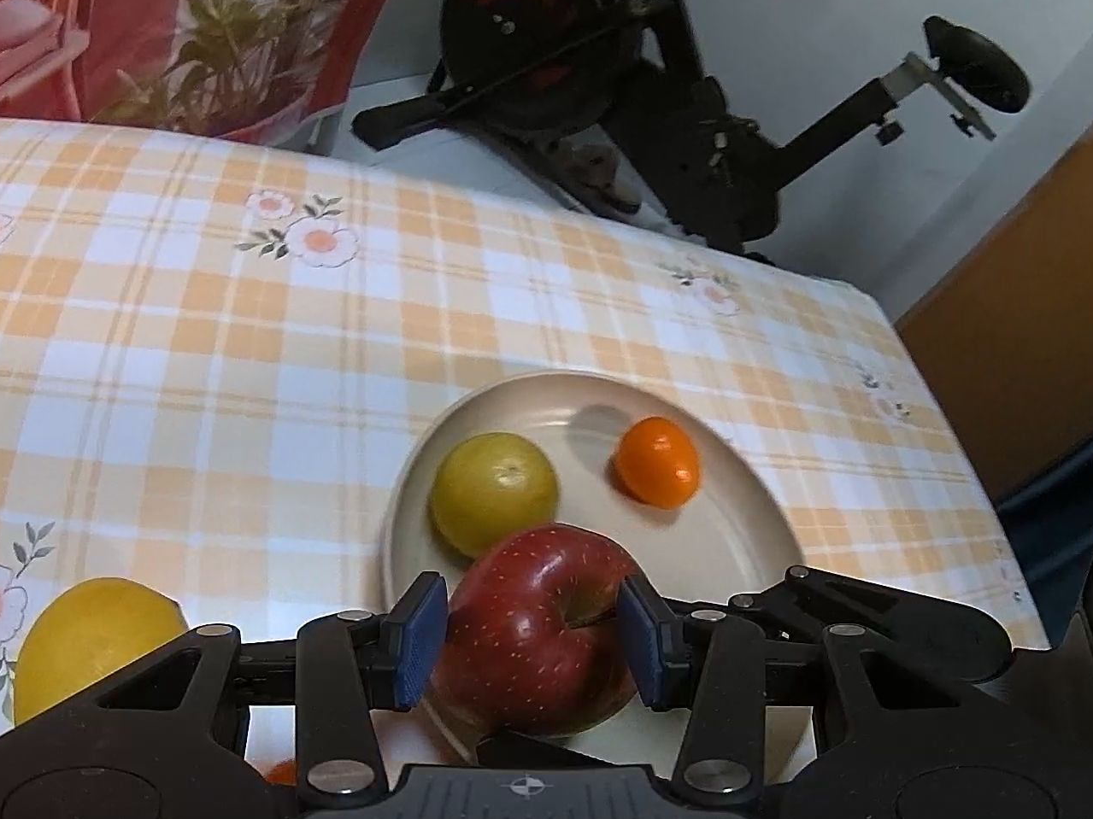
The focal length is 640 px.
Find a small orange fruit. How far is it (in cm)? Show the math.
Position in the image: (657, 459)
Edge pixels: (619, 439), (699, 489)
Size in pixels = sqrt((699 - 619)**2 + (489 - 439)**2) = 94 px
True size ~ 4.2 cm
Depth = focal length * true size / size in pixels = 640 * 4.2 / 94 = 28.6 cm
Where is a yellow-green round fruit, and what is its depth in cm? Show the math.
Position in the image: (493, 491)
Edge pixels: (430, 521), (548, 460)
Size in pixels = sqrt((548 - 430)**2 + (521 - 460)**2) = 133 px
True size ~ 4.8 cm
Depth = focal length * true size / size in pixels = 640 * 4.8 / 133 = 23.1 cm
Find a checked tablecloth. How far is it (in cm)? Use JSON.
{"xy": [199, 336], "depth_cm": 24.6}
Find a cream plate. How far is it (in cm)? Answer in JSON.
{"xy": [738, 517], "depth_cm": 29.8}
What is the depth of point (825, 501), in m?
0.356
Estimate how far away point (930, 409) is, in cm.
50.0
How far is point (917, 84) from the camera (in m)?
0.793
